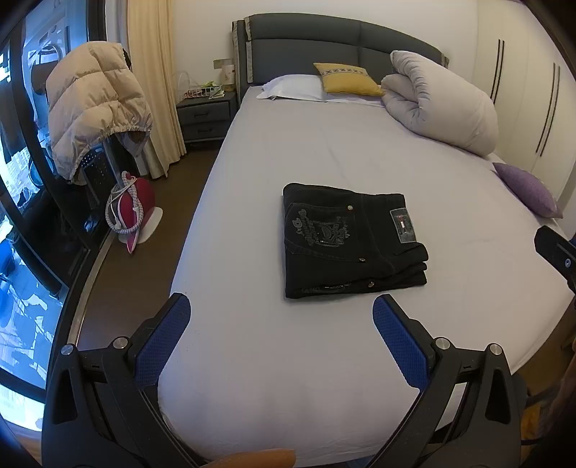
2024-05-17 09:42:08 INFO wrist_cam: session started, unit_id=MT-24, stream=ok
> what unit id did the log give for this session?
The log gives the unit id as MT-24.
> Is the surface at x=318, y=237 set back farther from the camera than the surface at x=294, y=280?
Yes.
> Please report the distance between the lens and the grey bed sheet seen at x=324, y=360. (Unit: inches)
I'd say 10.2 inches.
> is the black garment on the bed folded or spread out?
folded up
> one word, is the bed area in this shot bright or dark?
Bright
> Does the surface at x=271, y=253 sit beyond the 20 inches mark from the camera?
No.
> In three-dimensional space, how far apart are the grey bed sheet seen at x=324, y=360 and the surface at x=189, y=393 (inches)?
7.3 inches or so.
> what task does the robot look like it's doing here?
It looks like it's folding a black garment on the bed.
